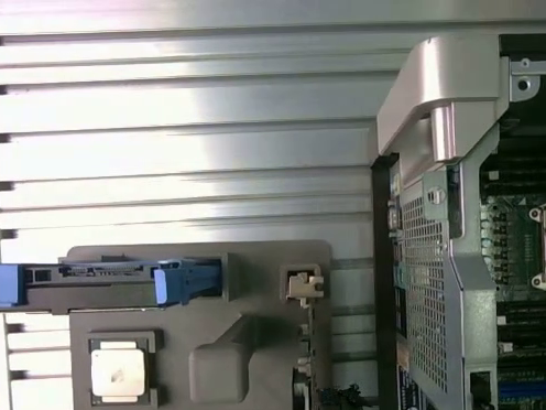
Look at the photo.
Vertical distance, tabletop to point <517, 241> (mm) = 17
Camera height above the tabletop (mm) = 368
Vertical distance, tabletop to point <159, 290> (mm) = 164
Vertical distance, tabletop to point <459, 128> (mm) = 163
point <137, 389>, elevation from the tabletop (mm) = 22
